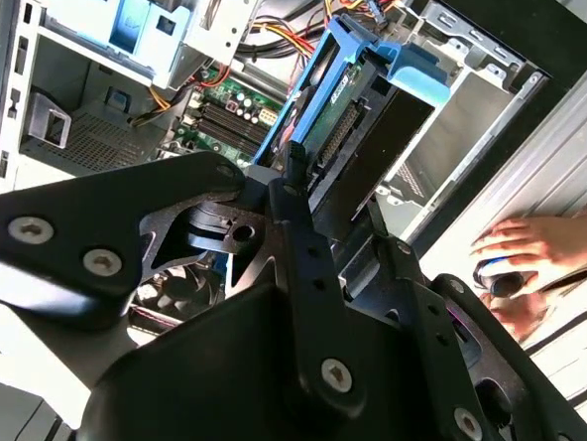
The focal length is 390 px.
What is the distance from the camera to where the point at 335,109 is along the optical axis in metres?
0.148

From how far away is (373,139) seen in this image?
0.425 ft

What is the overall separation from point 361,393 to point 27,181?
356mm

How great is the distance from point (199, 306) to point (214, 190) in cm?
37.4

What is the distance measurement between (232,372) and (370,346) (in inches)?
1.26

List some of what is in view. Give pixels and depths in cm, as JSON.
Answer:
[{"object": "disk", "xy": [364, 100], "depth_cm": 13.0}]

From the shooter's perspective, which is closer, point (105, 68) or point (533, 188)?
point (105, 68)

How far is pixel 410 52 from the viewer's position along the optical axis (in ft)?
0.393

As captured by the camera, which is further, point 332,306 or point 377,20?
point 377,20

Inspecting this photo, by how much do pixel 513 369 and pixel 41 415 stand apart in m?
1.634

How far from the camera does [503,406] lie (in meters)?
0.093

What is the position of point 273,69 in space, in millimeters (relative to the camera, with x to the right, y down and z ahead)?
(-22, -164, 422)

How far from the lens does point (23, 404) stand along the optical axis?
53.88 inches

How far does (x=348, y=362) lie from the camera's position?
69mm

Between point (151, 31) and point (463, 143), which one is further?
point (463, 143)

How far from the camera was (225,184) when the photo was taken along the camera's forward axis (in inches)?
4.20

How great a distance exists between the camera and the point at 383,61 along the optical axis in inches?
5.27

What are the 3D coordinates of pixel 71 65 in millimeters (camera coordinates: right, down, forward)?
(-205, -143, 358)
